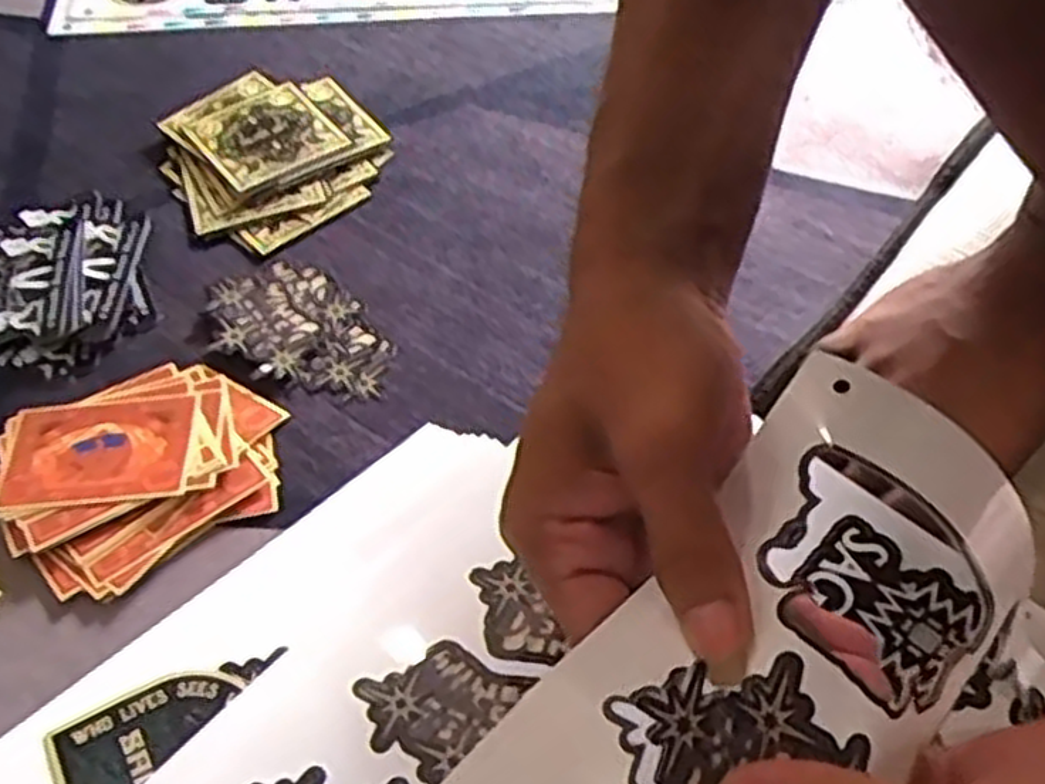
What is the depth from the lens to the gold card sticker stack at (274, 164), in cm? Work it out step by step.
Edge pixels: (191, 230), (381, 125)
Actual size across the line of sight ≈ 11.6 cm
Size in the image = √((381 - 191)² + (230 - 125)²) = 217 px
Focal length ≈ 990 px
Distance from the camera = focal length · actual size / size in the image = 990 · 11.6 / 217 = 52.9 cm
